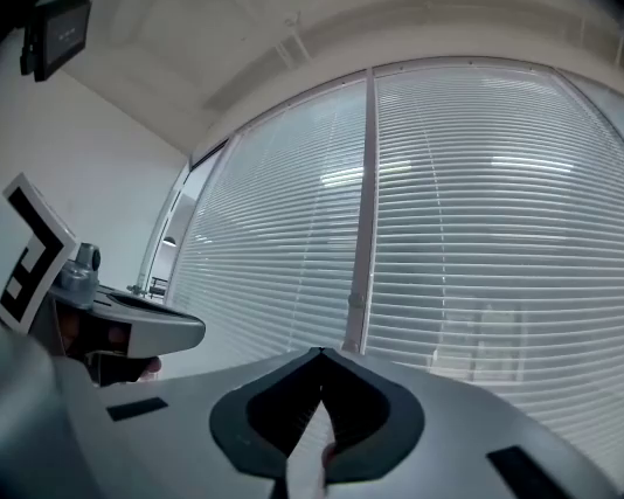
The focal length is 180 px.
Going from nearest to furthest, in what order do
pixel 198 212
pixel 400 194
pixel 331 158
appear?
pixel 400 194, pixel 331 158, pixel 198 212

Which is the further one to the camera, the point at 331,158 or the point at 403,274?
the point at 331,158

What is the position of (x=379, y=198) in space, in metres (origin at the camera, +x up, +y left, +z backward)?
(0.132, -0.169, -0.420)

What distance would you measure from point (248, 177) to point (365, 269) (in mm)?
720

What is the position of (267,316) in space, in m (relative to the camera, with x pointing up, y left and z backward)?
(-0.189, 0.130, -0.475)

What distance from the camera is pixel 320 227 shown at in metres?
0.487

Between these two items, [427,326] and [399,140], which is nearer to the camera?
[427,326]

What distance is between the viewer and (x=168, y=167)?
1.628 meters

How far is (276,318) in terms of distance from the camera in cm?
45.6

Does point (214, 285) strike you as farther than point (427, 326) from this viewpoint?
Yes

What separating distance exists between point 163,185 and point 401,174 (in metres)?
2.278

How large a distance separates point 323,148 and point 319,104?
0.404 metres

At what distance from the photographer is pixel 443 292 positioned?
0.939 ft

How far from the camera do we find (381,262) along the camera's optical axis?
1.204ft

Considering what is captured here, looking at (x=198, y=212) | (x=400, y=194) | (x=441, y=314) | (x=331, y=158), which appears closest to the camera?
(x=441, y=314)

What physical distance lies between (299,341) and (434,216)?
43.2 cm

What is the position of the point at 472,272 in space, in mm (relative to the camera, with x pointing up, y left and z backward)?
(-42, -316, -268)

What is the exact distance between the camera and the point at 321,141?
2.052 feet

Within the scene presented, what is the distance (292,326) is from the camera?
42.2 centimetres

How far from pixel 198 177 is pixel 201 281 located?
1.630 m

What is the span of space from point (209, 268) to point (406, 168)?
809 millimetres

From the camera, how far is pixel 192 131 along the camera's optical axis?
1.812 metres

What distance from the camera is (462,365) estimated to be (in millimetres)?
221
